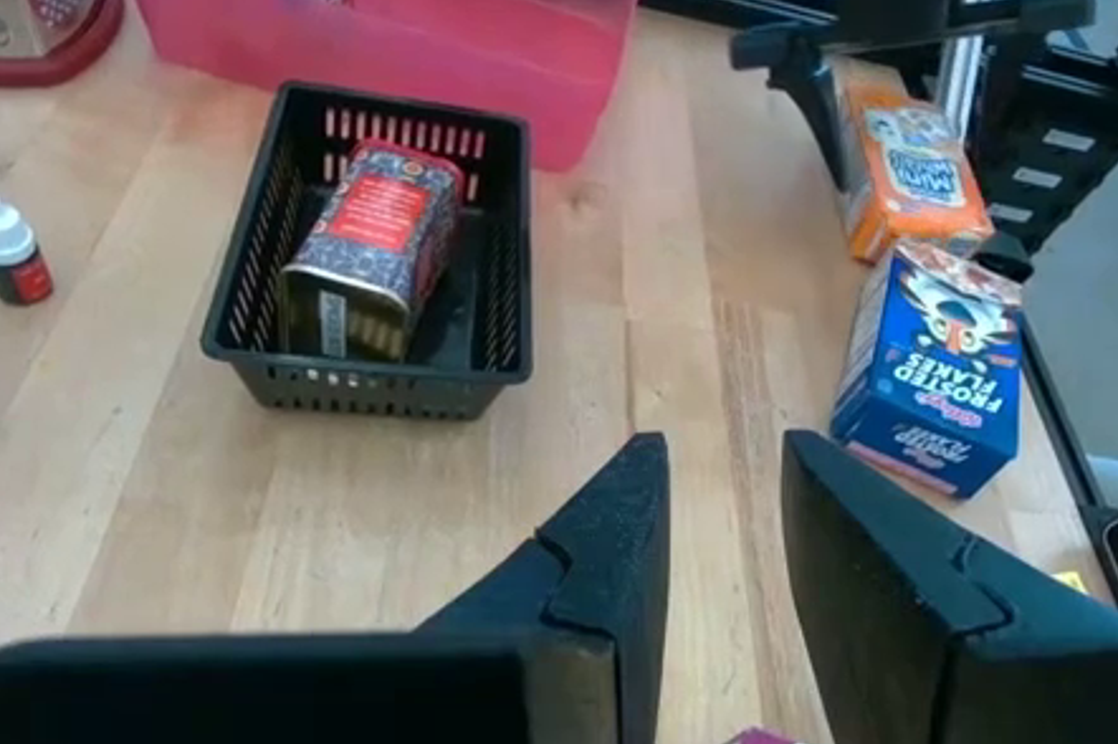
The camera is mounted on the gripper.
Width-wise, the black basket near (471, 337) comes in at 10.9 centimetres.
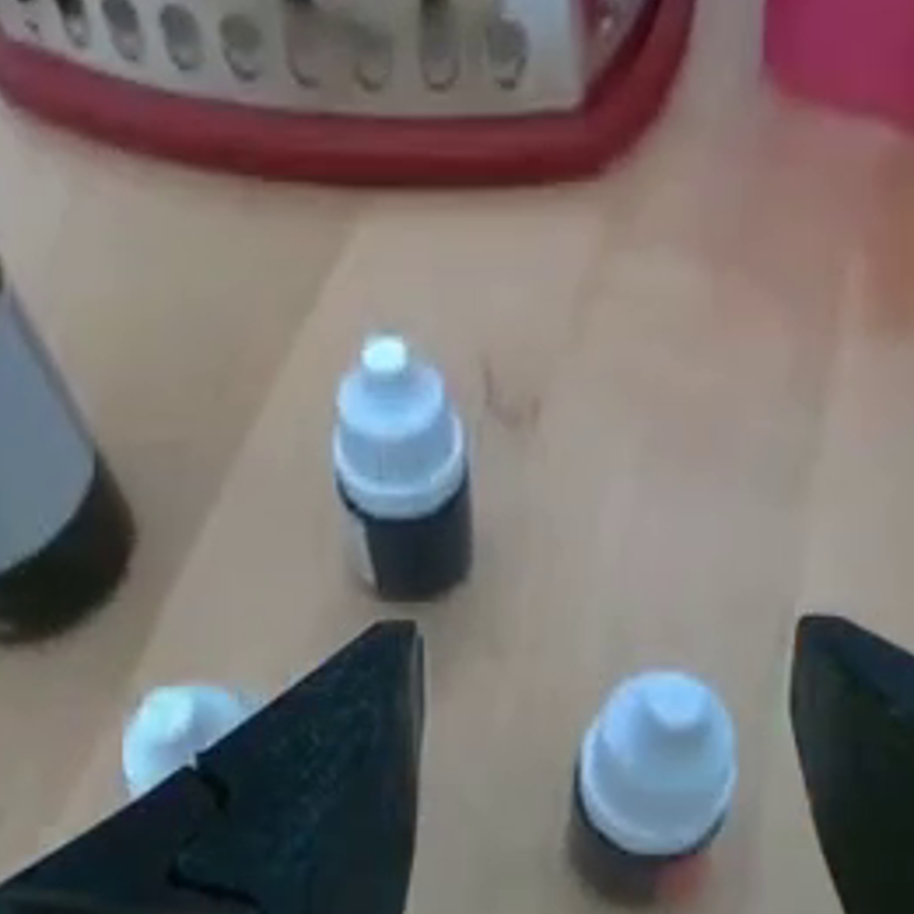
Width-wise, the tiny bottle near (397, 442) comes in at 1.7 centimetres.
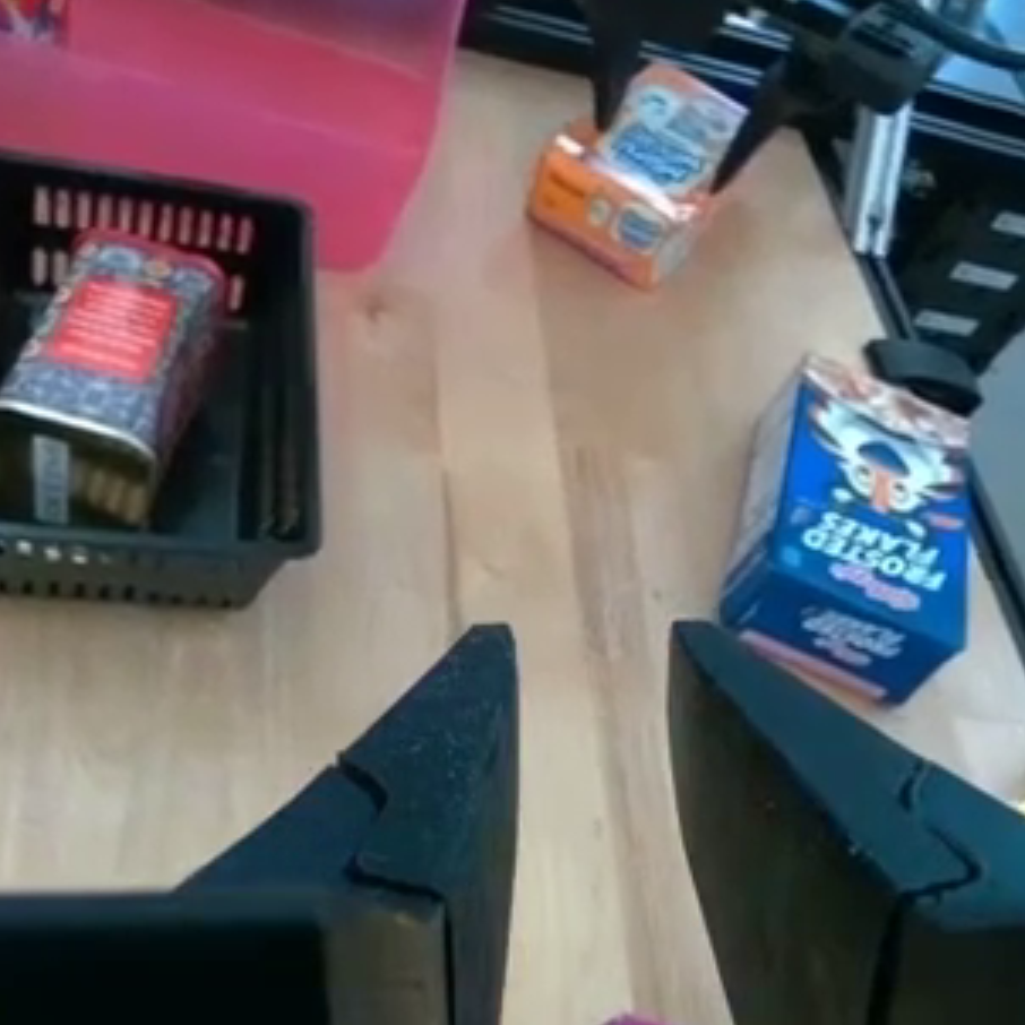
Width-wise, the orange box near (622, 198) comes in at 7.5 centimetres.
